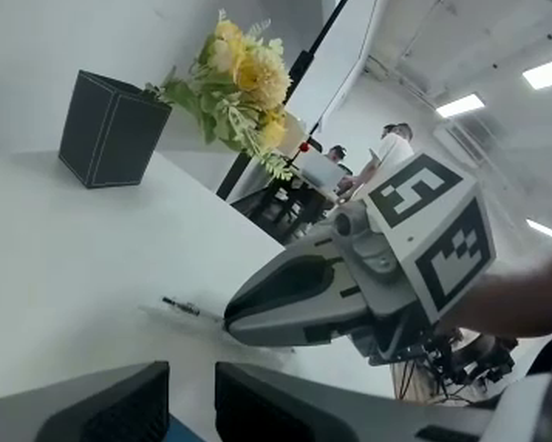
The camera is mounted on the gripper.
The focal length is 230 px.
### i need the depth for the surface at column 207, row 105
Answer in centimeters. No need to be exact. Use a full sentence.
The surface at column 207, row 105 lies at roughly 23 centimeters from the camera.

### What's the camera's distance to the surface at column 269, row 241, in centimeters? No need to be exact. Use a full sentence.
The surface at column 269, row 241 appears at a camera distance of 43 centimeters.

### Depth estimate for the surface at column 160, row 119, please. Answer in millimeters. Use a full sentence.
The surface at column 160, row 119 appears at a camera distance of 252 millimeters.

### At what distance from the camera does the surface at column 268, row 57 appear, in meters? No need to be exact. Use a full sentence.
The surface at column 268, row 57 appears at a camera distance of 0.25 meters.

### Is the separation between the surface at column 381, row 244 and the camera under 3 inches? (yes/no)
No.

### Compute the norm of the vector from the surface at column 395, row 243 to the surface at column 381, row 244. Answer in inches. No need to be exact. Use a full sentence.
Measured in 3D, the distance from the surface at column 395, row 243 to the surface at column 381, row 244 is 1 inch.

